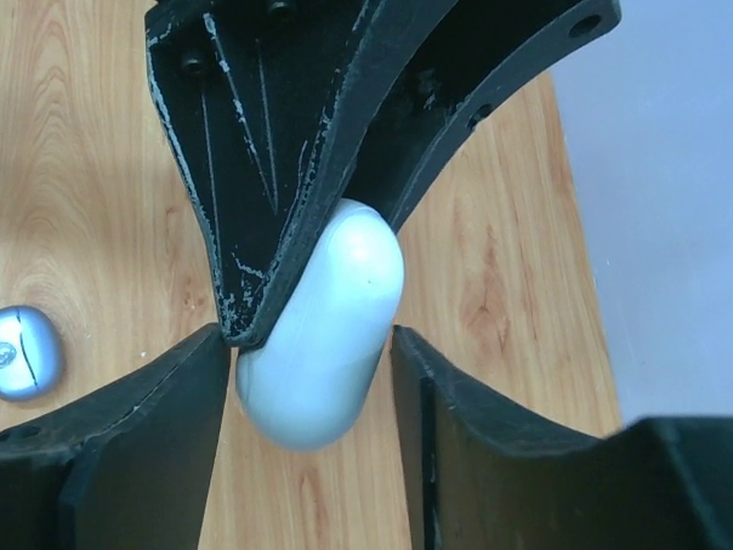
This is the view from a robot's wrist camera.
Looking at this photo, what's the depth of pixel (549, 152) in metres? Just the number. 0.617
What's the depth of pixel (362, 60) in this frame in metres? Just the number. 0.101
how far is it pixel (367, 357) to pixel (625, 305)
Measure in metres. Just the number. 0.511
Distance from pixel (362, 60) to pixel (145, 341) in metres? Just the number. 0.334
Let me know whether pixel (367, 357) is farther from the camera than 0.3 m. no
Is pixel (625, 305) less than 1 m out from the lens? yes
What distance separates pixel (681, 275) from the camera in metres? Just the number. 0.509
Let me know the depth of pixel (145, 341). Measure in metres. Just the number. 0.377
